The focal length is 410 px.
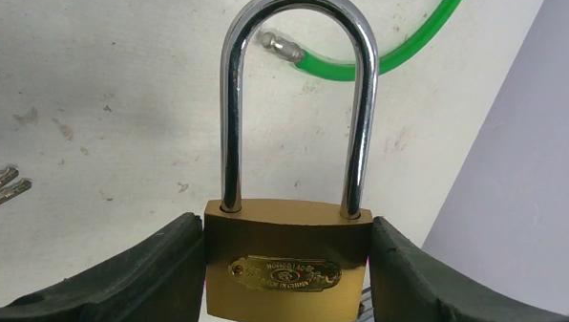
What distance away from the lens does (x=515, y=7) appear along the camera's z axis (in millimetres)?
499

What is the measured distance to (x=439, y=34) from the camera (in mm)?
393

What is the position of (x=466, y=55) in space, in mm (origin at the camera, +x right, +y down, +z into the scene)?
(206, -118, 461)

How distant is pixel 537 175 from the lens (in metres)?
0.61

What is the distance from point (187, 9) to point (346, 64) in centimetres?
14.0

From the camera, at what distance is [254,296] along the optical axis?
0.473 feet

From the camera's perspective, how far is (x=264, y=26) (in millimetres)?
240

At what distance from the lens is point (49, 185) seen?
0.631ft

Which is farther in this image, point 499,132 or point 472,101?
point 499,132

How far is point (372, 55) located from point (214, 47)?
0.11 m

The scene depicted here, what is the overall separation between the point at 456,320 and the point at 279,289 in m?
0.09

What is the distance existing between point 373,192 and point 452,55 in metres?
0.17

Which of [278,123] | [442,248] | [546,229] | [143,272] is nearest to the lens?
[143,272]

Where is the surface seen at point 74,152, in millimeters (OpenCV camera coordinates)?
(-97, -4, 194)

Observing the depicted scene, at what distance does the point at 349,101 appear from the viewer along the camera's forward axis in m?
0.34

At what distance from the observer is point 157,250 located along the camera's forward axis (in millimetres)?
105

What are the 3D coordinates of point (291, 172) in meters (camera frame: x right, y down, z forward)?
(0.006, 0.009, 0.322)

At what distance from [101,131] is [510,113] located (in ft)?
2.06

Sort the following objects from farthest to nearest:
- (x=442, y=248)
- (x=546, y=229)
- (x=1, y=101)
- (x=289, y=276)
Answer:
1. (x=442, y=248)
2. (x=546, y=229)
3. (x=1, y=101)
4. (x=289, y=276)

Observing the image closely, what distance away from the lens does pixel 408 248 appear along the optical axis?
0.10 m

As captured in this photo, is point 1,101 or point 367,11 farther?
point 367,11

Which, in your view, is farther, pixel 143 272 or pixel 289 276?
pixel 289 276

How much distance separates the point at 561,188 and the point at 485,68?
0.23 m
